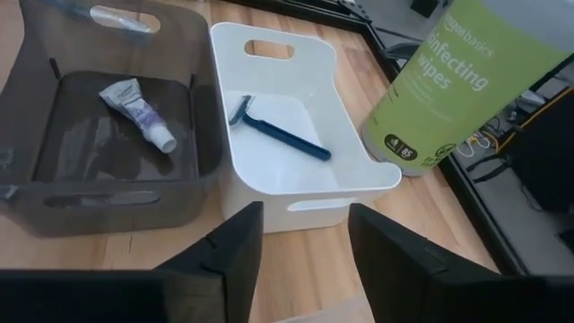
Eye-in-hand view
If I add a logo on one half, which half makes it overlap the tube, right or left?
left
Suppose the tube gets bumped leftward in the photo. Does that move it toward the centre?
no
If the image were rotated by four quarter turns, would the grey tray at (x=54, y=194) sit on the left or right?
left
